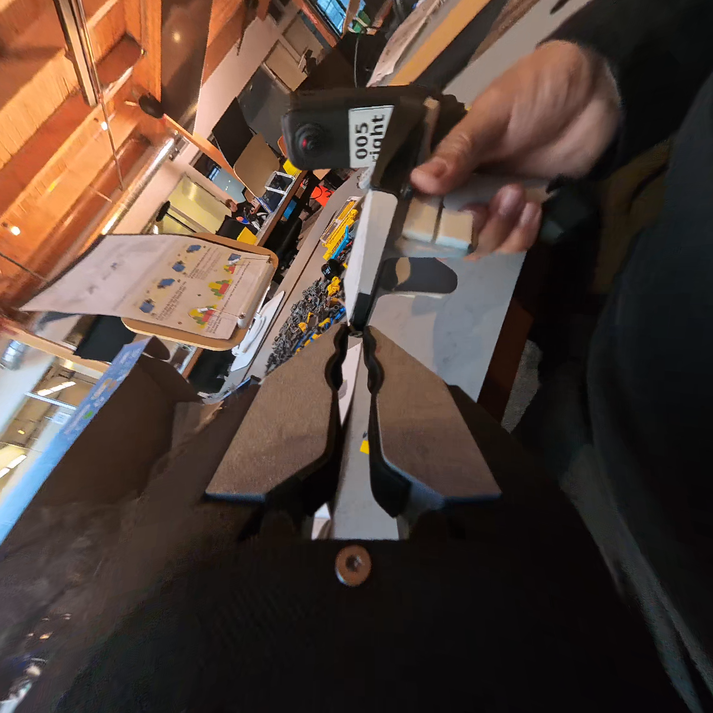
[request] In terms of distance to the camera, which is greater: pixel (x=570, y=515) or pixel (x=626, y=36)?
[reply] Pixel (x=626, y=36)
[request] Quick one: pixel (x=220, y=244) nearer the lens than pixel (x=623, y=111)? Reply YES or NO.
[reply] NO
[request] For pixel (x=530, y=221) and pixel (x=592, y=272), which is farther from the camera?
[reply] Pixel (x=592, y=272)
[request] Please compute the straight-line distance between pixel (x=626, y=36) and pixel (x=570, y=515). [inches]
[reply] 8.5 inches
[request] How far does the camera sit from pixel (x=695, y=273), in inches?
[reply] 3.9 inches
